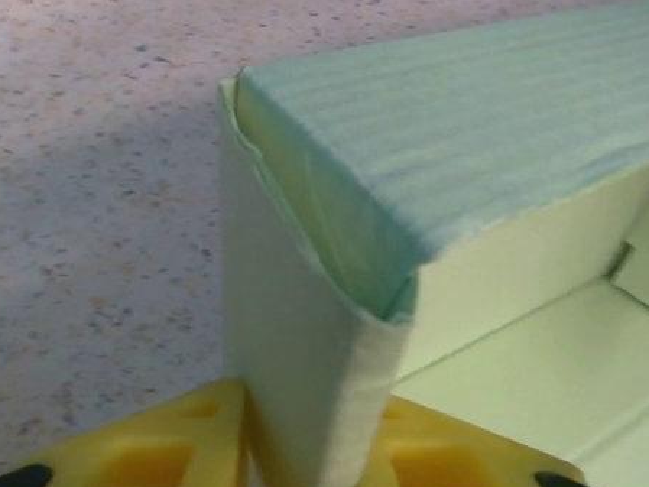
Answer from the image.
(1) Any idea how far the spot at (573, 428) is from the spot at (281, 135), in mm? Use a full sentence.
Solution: A straight line from the spot at (573, 428) to the spot at (281, 135) would be 146 mm long.
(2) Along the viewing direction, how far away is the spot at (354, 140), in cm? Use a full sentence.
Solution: The spot at (354, 140) lies at roughly 6.1 cm from the camera.
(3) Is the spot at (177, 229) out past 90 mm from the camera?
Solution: Yes.
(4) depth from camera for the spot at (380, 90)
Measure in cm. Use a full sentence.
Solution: Seen from the camera, the spot at (380, 90) lies at a depth of 7.0 cm.
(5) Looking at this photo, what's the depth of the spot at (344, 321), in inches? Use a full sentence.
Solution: Seen from the camera, the spot at (344, 321) lies at a depth of 2.1 in.
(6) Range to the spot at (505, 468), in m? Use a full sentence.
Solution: The camera sees the spot at (505, 468) at a depth of 0.067 m.
